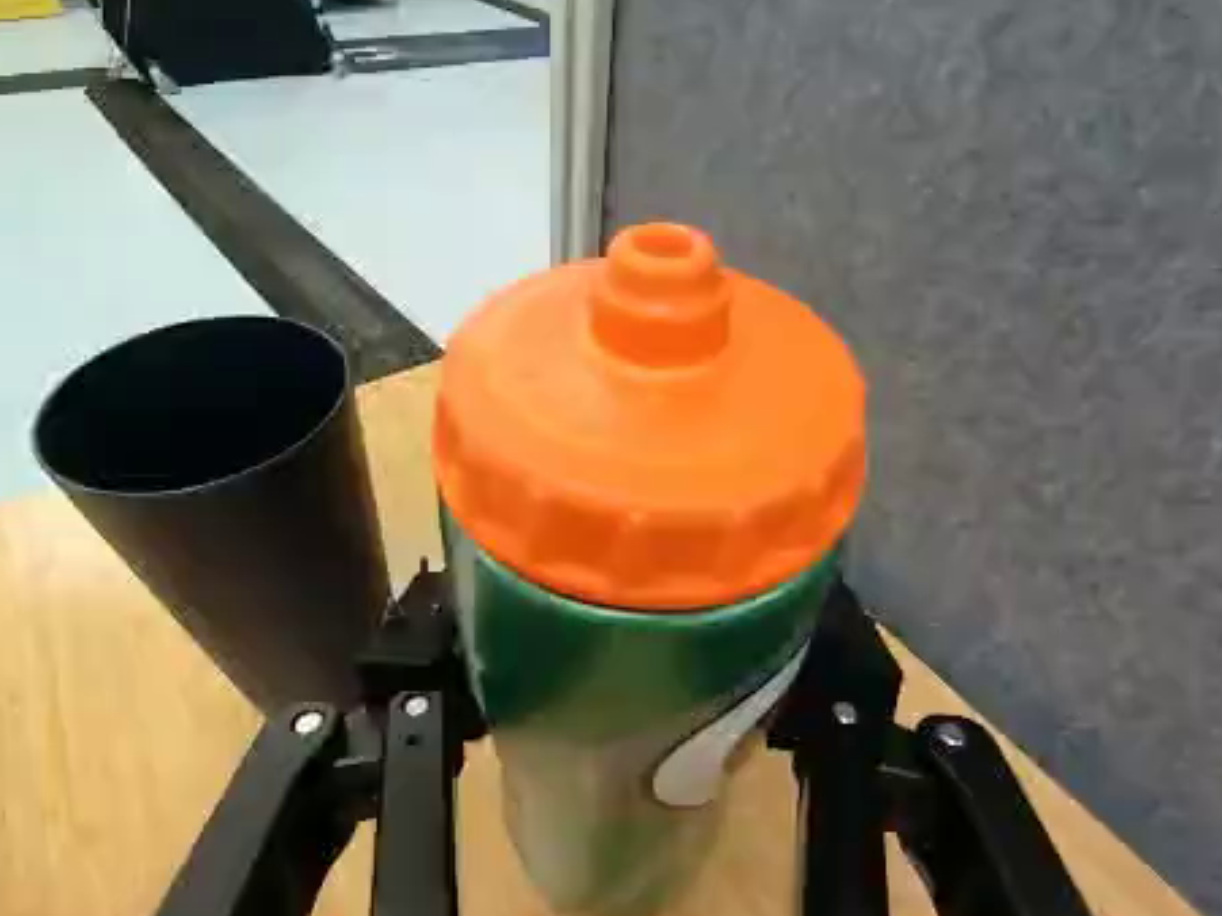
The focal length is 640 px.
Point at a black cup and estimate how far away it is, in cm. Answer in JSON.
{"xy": [239, 529], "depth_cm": 19.5}
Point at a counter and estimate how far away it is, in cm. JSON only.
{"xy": [36, 738], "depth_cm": 28.1}
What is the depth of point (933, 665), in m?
0.364
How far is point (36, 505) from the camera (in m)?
0.374
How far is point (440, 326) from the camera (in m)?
1.765
